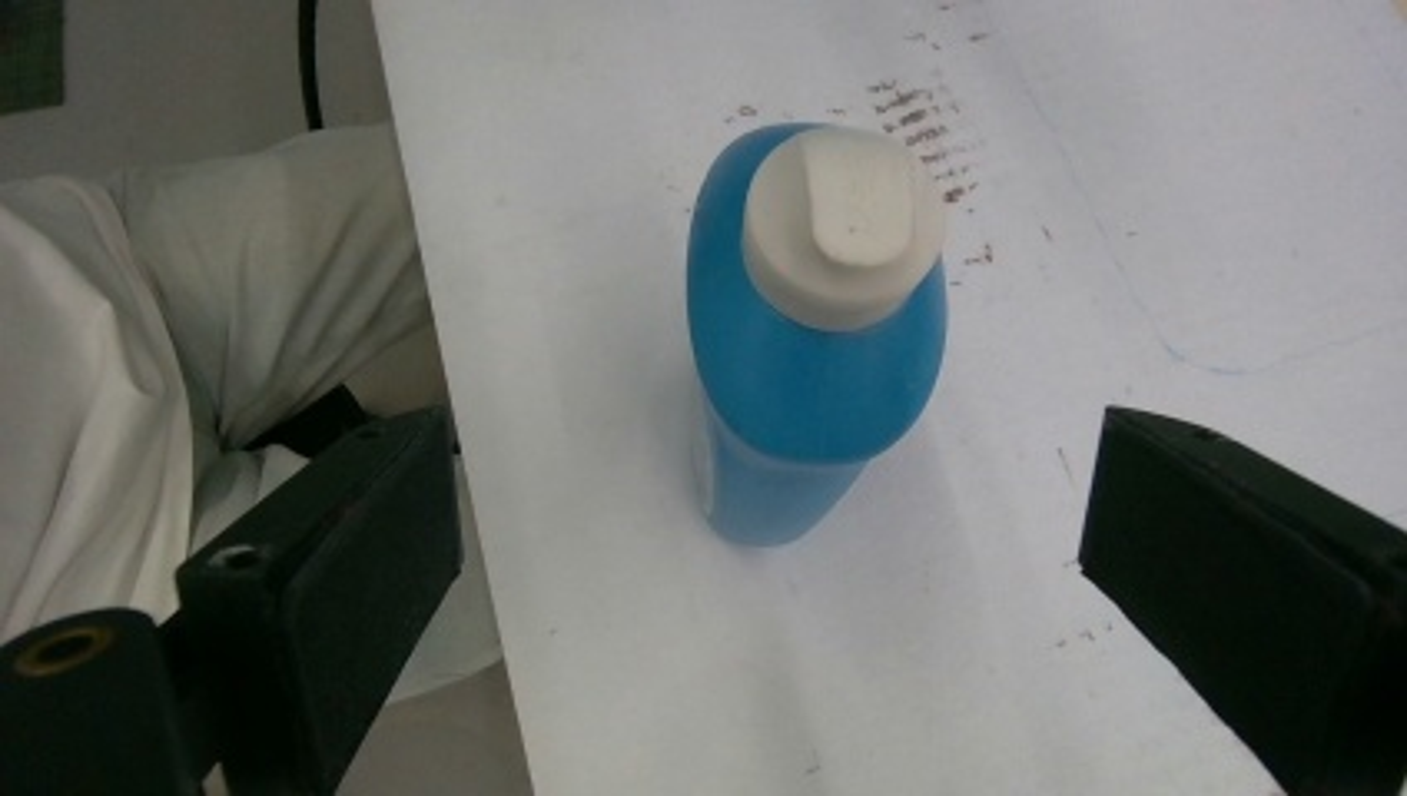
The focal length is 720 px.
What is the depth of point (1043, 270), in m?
0.325
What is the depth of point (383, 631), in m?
0.076
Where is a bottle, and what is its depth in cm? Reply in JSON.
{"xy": [817, 300], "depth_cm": 11.6}
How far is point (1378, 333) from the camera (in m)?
0.317
